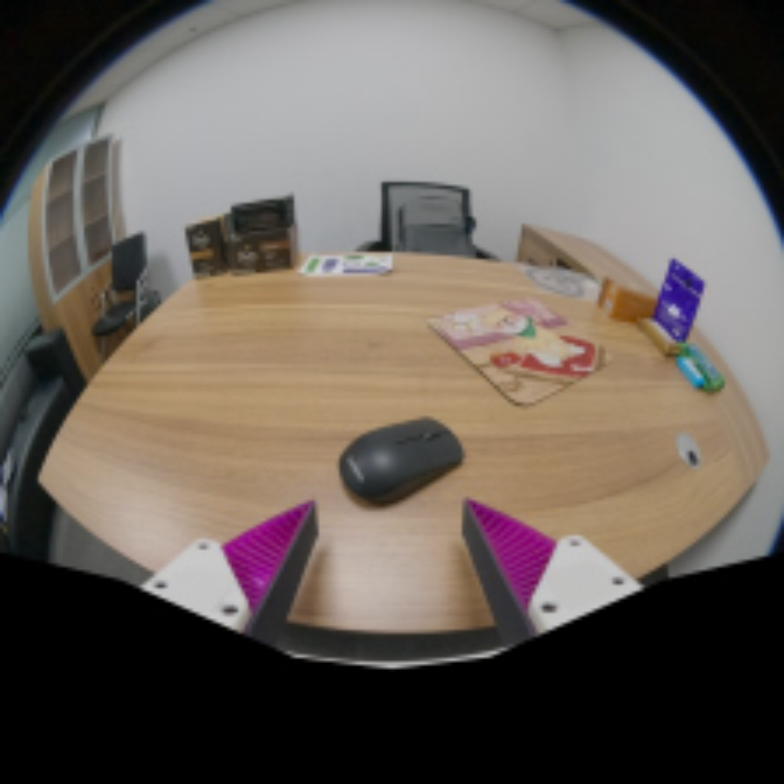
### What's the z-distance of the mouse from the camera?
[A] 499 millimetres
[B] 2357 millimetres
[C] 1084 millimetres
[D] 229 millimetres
D

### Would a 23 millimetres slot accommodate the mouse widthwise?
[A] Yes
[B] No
B

